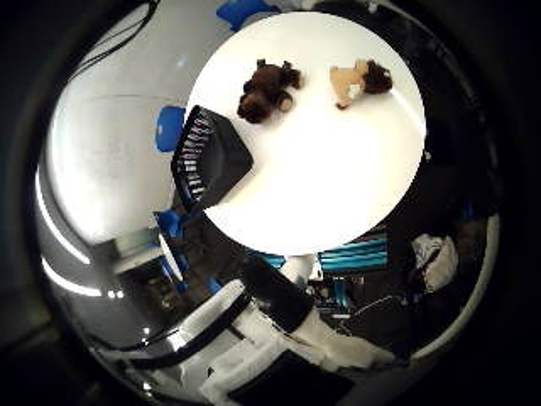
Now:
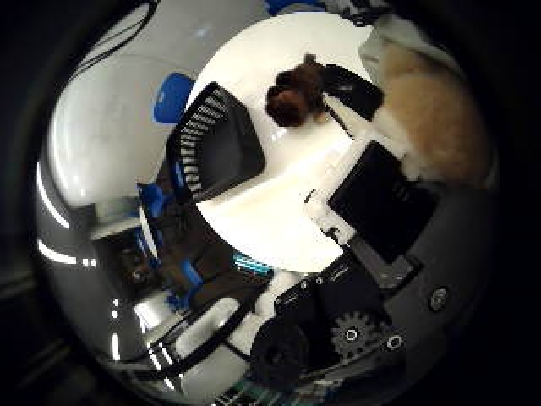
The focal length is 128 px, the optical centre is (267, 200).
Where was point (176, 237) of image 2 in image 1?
[199, 259]
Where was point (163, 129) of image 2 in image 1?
[167, 157]
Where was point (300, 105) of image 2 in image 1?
[261, 102]
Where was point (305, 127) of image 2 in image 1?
[274, 119]
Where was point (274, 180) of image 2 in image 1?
[262, 172]
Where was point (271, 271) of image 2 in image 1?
[284, 261]
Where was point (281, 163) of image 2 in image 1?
[265, 156]
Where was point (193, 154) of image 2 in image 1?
[195, 170]
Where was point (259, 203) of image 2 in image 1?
[255, 196]
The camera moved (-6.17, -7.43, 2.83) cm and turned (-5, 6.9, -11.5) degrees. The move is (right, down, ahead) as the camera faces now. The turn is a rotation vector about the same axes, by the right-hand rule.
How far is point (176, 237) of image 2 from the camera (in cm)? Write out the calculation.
In image 1: (199, 259)
Lens distortion: too large to triangulate
Depth by eye ~ 275.0 cm
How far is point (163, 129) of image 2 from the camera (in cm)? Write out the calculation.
In image 1: (167, 157)
Lens distortion: too large to triangulate
Depth by eye ~ 189.1 cm
